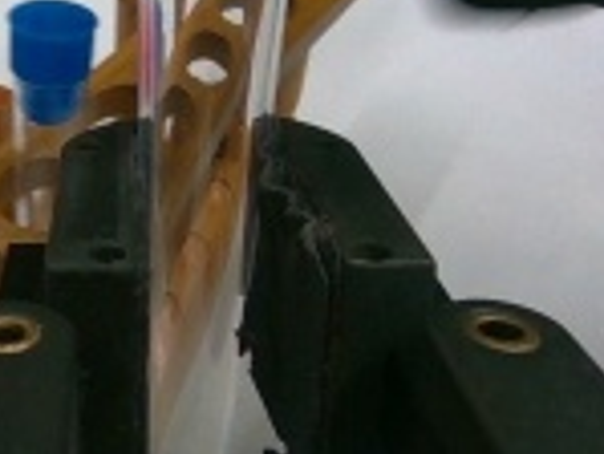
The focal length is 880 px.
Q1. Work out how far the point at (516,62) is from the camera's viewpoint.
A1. 0.395 metres.

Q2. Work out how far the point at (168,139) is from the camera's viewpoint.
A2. 0.077 metres.

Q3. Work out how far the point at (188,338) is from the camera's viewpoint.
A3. 0.093 metres.

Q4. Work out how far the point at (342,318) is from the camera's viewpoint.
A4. 0.078 metres.

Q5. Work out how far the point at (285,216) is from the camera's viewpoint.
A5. 0.086 metres.

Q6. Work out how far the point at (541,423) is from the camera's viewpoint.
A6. 0.067 metres.

